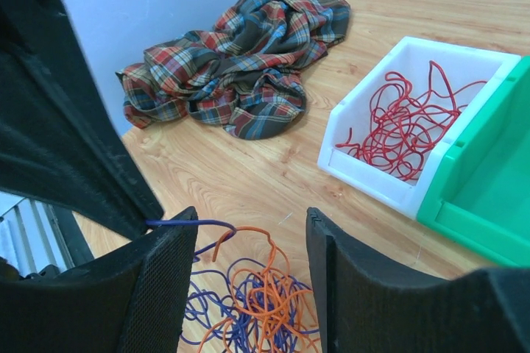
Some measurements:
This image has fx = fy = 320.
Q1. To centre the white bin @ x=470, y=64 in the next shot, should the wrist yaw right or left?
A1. right

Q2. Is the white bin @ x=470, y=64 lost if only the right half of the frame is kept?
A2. no

